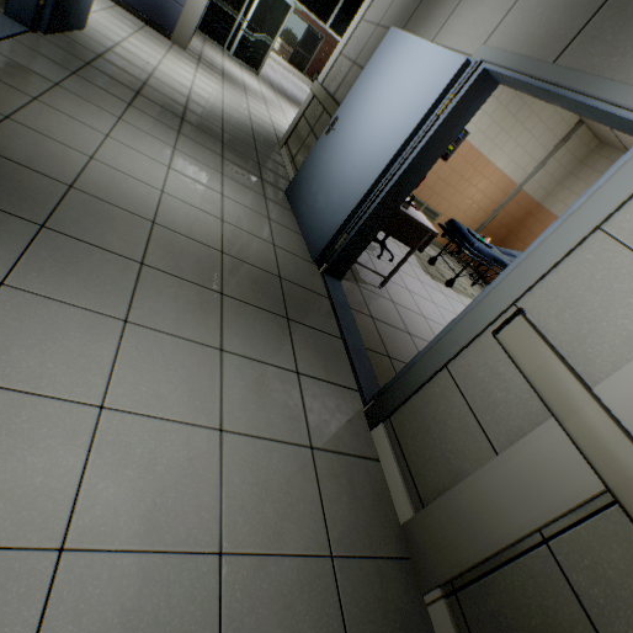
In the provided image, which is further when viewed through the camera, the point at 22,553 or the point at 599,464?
the point at 599,464

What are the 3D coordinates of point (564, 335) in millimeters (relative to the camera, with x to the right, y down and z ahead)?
(1077, 78, 1679)

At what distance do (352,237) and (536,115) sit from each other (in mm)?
5417

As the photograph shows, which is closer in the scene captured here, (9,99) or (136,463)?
(136,463)

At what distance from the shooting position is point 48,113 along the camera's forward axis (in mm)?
2877

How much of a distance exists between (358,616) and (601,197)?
2031mm

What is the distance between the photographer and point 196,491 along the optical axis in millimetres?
1575

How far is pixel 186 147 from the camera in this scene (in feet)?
13.0

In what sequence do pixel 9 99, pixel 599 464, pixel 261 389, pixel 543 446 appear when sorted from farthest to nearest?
pixel 9 99, pixel 261 389, pixel 543 446, pixel 599 464

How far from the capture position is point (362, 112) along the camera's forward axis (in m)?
3.70

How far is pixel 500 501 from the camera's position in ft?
5.47

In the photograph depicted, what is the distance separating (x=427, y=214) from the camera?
294 inches

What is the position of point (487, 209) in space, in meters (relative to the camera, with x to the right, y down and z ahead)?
(3.42, -2.15, 7.64)

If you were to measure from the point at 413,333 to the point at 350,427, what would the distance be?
1.85 meters

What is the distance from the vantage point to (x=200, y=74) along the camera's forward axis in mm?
6650

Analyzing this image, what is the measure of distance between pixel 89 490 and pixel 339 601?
102 centimetres

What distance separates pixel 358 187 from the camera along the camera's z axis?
134 inches

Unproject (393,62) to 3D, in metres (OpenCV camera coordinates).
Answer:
(0.72, -2.37, 3.50)

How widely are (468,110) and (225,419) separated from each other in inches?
109

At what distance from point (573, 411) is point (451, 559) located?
33.1 inches

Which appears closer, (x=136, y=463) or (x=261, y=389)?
(x=136, y=463)

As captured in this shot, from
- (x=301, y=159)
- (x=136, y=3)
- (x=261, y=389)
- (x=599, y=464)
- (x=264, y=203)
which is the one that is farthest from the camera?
(x=136, y=3)

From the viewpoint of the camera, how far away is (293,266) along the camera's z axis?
3.45 meters
